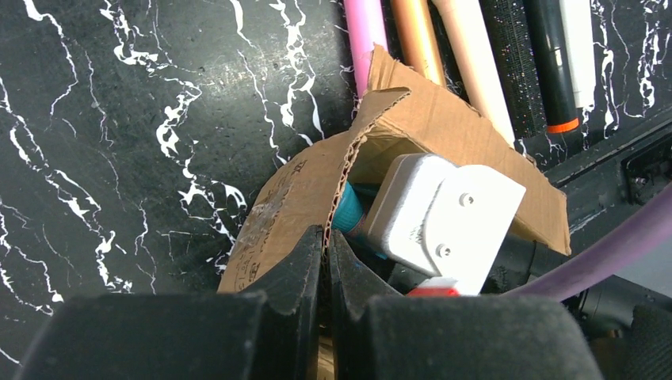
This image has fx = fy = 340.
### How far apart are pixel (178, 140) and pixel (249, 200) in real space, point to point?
Approx. 0.081 m

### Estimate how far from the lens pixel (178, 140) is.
Approx. 0.295 m

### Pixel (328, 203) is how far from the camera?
Approx. 0.145 m

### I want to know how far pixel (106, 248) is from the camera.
Approx. 0.291 m

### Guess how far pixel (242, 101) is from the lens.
Approx. 0.306 m

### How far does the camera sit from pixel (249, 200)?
Approx. 0.321 m

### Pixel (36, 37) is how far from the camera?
Approx. 0.253 m

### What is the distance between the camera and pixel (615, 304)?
Approx. 0.166 m

